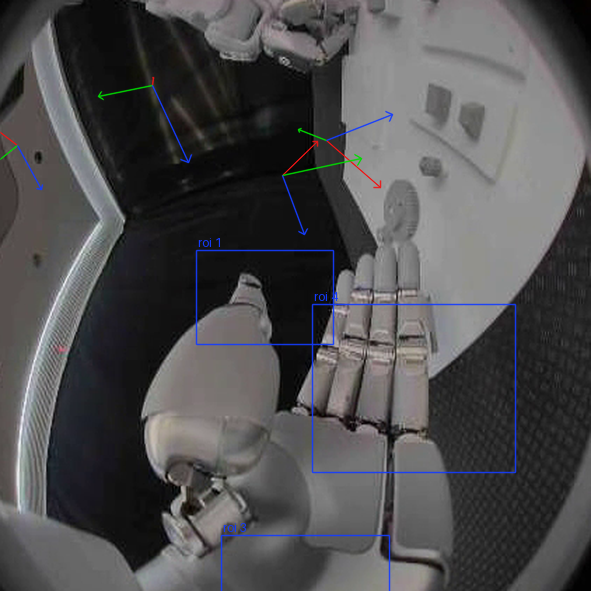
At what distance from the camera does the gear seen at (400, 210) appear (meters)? 0.191 m.
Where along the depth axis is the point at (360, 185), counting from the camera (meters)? 0.298 m.
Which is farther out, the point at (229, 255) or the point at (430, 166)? The point at (229, 255).
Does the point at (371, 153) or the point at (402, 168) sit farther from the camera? The point at (371, 153).
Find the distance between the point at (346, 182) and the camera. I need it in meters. 0.355 m.
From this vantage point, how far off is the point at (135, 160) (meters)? 1.116 m.
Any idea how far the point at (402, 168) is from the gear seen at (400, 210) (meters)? 0.042 m.
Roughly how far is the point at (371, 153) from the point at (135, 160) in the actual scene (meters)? 1.865 m.
